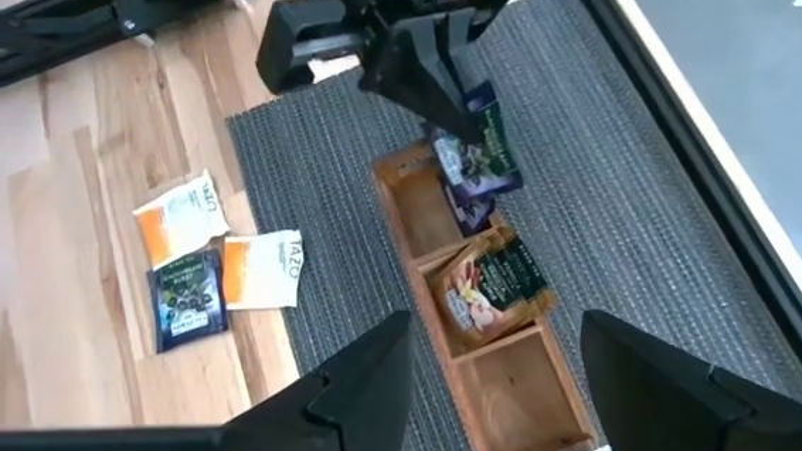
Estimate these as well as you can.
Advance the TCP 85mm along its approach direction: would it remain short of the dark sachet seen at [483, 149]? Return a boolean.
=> True
